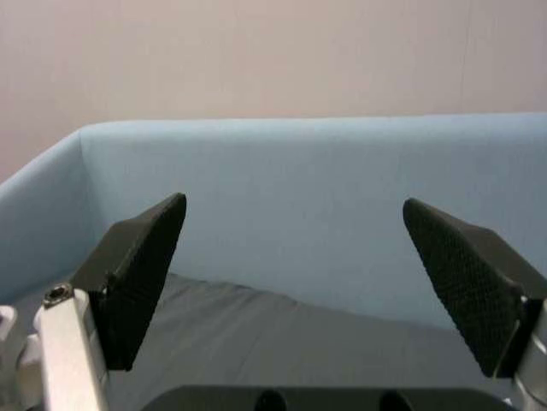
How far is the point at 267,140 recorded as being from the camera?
29.13 inches

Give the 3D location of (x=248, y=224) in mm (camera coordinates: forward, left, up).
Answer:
(800, 67, -38)

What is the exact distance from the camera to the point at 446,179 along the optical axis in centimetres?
61.3

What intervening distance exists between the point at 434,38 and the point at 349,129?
0.266 m

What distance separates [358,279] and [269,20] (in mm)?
584

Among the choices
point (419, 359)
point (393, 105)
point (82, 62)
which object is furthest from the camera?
point (82, 62)

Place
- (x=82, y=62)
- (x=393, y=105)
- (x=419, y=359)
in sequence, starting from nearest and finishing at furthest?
(x=419, y=359) → (x=393, y=105) → (x=82, y=62)

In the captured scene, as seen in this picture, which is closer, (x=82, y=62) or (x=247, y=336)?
(x=247, y=336)

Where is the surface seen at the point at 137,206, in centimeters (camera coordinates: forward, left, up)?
(93.6, 45.7, 0.1)

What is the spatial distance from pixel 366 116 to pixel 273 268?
1.347ft

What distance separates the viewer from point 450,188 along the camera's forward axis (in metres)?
0.614

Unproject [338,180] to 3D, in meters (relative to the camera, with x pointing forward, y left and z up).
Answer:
(0.693, -0.167, 0.051)

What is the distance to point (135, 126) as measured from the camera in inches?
35.57

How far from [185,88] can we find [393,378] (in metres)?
0.838

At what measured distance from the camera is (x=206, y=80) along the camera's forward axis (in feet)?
2.876

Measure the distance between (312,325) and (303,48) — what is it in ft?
1.798

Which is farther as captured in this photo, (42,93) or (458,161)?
(42,93)

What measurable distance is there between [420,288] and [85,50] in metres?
1.239

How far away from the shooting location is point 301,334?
58.7 centimetres

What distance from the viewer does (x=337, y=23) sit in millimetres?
721

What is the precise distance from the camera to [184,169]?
84.7 centimetres

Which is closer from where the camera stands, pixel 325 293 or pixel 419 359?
pixel 419 359

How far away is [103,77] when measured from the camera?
1002 millimetres
